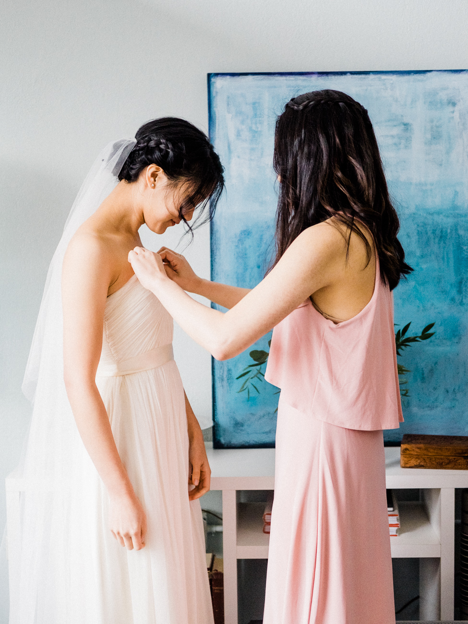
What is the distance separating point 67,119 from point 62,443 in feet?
4.50

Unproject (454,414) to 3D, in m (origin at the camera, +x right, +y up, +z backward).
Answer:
(0.88, -0.40, -2.03)

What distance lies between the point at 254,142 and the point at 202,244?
0.44 metres

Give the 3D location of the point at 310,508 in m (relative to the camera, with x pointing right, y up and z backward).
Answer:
(0.15, -0.39, -1.02)

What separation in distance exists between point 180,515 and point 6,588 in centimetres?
68

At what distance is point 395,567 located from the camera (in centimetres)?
209

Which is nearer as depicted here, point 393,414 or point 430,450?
point 393,414

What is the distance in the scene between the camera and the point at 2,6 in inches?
77.6

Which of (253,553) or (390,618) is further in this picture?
(253,553)

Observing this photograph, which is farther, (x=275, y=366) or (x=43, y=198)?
(x=43, y=198)

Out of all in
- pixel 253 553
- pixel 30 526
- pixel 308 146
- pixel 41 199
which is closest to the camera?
pixel 308 146

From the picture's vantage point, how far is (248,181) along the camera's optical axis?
201 centimetres

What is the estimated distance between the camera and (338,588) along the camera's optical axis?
1.00 m

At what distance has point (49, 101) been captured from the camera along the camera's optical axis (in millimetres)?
1996

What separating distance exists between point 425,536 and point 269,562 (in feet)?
2.99

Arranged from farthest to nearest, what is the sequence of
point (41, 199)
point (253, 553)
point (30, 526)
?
point (41, 199), point (253, 553), point (30, 526)

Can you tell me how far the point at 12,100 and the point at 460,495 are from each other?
2.34m

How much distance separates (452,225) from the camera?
6.51 ft

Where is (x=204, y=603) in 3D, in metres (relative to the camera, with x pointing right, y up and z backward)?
(-0.07, -0.73, -1.29)

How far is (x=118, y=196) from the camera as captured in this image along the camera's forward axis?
1.19m

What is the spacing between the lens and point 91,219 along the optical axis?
115cm

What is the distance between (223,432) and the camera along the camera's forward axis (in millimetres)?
2068

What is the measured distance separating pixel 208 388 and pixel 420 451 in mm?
827
